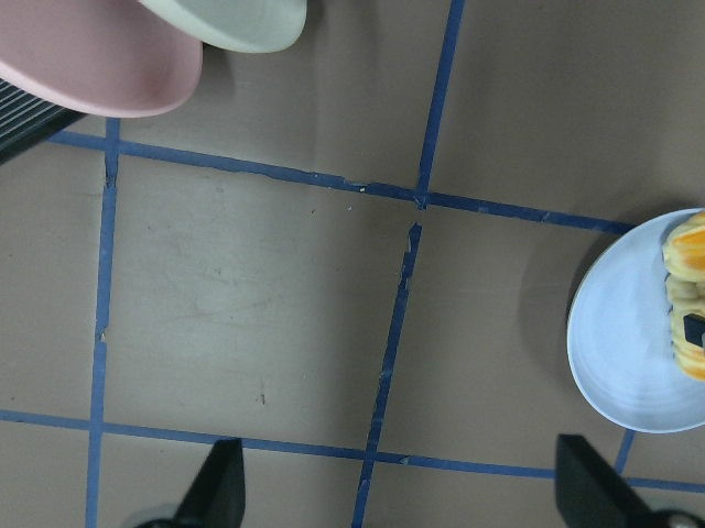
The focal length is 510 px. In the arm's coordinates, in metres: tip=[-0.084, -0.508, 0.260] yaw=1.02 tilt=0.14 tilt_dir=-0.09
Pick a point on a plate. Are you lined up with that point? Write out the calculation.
Plate: pixel (628, 374)
Where the gripper would land: (349, 261)
Error right in the picture ≈ 0.250 m
Error up in the picture ≈ -0.112 m
Picture right, in the arm's axes = (cos(yaw), sin(yaw)) = (cos(1.02), sin(1.02)) = (0.523, 0.852)
Picture up, in the arm's axes = (-sin(yaw), cos(yaw)) = (-0.852, 0.523)
Move = error right * picture right + error up * picture up = 0.250 * (0.523, 0.852) + (-0.112) * (-0.852, 0.523) = (0.226, 0.154) m
New position = tip + move = (-0.084, -0.508) + (0.226, 0.154) = (0.142, -0.354) m
Length of the move = sqrt(0.226^2 + 0.154^2) = 0.273 m
Lined up (within 0.02 m)? 0.273 >= 0.02, so no
